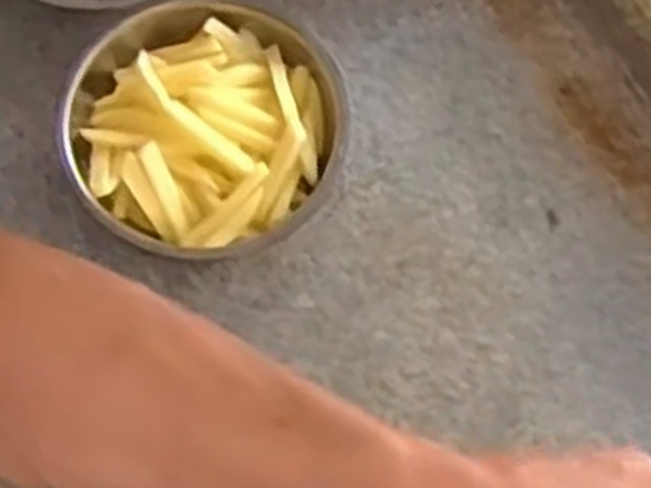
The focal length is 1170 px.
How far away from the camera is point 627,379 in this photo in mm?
763

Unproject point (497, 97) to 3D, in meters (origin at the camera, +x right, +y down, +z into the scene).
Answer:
(0.120, -0.103, 0.817)

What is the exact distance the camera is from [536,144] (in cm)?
80.7

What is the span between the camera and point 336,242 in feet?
2.557

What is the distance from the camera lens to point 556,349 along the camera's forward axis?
76.9cm

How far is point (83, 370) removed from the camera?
1.340 feet

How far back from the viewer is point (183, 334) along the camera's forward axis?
419 millimetres

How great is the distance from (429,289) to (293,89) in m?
0.159

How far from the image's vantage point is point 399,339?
763mm

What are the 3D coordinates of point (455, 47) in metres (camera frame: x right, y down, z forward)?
(0.093, -0.141, 0.829)

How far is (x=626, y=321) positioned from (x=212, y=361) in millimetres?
427

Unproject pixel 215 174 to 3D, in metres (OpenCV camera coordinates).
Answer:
(-0.071, -0.045, 0.747)

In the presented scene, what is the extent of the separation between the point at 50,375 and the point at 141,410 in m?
0.034

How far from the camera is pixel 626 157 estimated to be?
0.805m

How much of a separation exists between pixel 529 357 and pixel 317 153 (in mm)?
189

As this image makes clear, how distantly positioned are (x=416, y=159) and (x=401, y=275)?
0.085 m

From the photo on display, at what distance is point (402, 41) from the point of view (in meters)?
0.838
